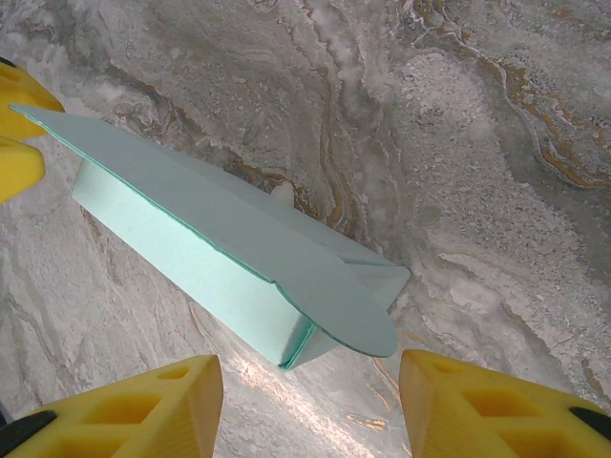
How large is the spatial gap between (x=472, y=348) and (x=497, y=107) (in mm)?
133

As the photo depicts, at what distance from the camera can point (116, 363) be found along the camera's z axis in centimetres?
29.7

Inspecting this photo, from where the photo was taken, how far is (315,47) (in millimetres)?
265

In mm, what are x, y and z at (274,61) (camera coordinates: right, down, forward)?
(-24, -126, 279)

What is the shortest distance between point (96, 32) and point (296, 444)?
0.424 metres

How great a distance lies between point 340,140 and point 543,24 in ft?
0.423

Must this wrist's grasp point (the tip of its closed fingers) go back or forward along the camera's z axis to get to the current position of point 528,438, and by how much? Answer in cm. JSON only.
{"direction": "back", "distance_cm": 3.5}

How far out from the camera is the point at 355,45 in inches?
9.91

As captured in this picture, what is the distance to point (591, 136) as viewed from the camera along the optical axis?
7.34 inches

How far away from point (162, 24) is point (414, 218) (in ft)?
0.963

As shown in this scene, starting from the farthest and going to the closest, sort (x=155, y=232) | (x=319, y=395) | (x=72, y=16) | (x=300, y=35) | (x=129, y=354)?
(x=72, y=16) > (x=129, y=354) > (x=300, y=35) > (x=319, y=395) > (x=155, y=232)

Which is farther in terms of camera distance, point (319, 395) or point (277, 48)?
point (277, 48)

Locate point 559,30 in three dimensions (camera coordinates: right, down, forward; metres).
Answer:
(0.137, -0.108, 0.200)

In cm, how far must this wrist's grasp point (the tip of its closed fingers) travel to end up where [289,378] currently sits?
15.2

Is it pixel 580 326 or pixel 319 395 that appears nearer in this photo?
pixel 580 326

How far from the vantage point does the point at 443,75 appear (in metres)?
0.223

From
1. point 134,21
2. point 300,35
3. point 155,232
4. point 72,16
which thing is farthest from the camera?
point 72,16

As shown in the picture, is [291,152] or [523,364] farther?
[291,152]

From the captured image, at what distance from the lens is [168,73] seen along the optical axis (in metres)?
0.325

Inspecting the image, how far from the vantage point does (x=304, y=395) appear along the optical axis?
8.98 inches

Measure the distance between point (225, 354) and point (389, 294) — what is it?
126 mm

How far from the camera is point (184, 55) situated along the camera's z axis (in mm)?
321

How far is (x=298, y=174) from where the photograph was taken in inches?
10.02

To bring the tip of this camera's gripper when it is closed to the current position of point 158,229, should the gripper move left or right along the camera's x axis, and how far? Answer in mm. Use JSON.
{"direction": "left", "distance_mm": 64}

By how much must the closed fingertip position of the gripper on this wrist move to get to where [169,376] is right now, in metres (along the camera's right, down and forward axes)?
(-0.031, -0.004, -0.014)

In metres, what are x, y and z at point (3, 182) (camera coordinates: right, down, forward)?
(-0.131, -0.020, 0.160)

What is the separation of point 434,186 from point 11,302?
41.1cm
